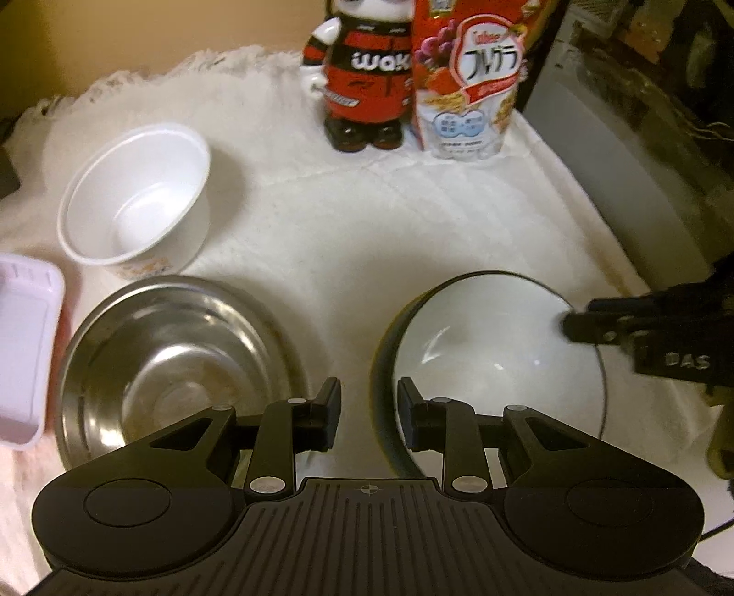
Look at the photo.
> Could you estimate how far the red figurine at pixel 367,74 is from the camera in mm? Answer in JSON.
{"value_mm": 271}
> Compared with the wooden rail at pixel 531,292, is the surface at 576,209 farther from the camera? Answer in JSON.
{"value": null}
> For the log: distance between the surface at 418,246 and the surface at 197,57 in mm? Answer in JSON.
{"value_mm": 340}
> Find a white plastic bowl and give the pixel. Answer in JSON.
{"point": [138, 197]}
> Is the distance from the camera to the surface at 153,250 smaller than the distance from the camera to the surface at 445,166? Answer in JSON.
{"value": true}
